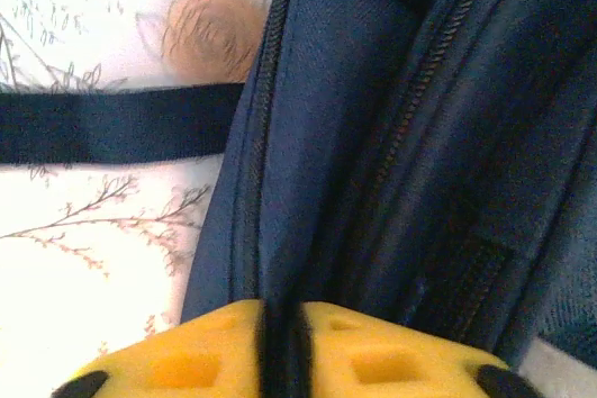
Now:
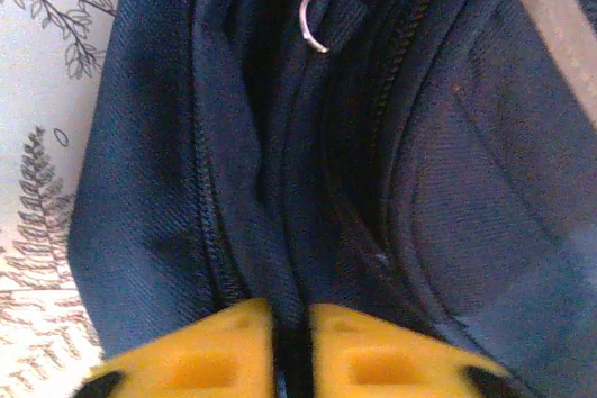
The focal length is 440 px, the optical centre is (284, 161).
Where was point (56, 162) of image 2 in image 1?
hidden
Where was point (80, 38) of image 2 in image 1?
[172, 248]
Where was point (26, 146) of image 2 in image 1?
[144, 328]
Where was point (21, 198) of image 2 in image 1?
hidden
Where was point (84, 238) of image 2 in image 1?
hidden
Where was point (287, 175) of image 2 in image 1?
hidden
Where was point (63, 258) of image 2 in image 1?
out of view
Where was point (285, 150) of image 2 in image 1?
hidden
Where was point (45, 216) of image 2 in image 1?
hidden
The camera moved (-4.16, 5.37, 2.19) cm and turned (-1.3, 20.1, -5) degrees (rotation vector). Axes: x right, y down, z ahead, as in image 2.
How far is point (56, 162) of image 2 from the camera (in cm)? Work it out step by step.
Match in image 1: hidden, so can't triangulate
Depth ≈ 11.4 cm
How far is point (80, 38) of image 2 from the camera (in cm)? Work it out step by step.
Match in image 1: (172, 248)
Lens distortion: small
Corrected for the turn = (172, 248) rotated by (1.3, -20.1, 5) degrees = (-25, 233)
Disparity in y = 233 - 38 = 195 px
Pixels from centre = 233 - 161 = 72 px
Depth = (focal length · move down - pixels from centre · move ahead) / disparity = (440 · 5.37 - 72 · 2.19) / 195 = (2362.8 - 157.68) / 195 = 2205.12 / 195 = 11.3 cm
